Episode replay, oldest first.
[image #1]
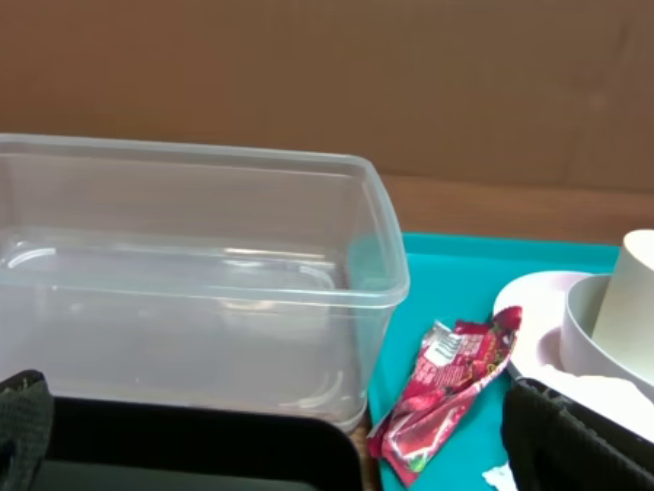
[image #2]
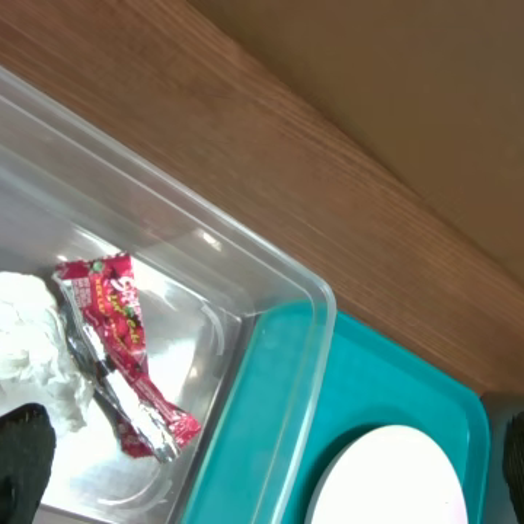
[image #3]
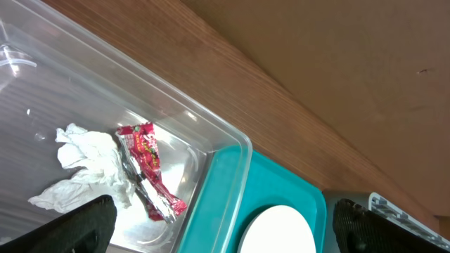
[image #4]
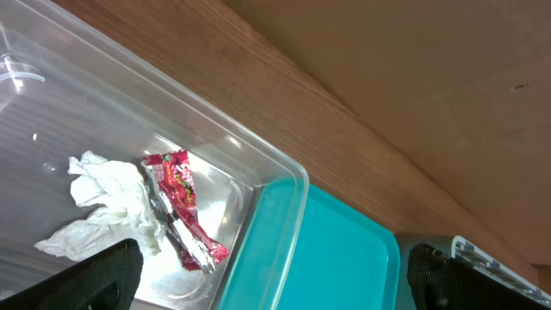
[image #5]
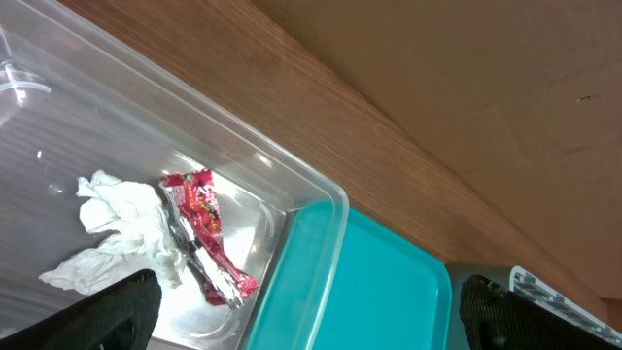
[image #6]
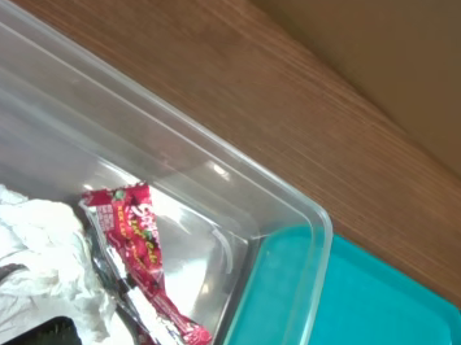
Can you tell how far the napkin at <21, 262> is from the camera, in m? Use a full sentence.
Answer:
The napkin at <21, 262> appears at a camera distance of 0.265 m.
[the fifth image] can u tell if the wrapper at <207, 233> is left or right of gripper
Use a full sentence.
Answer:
With respect to the fingers, the wrapper at <207, 233> is located on the left.
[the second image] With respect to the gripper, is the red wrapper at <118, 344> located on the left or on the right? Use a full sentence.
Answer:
With respect to the fingers, the red wrapper at <118, 344> is located on the left.
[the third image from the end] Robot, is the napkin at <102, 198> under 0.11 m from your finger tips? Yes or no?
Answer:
no
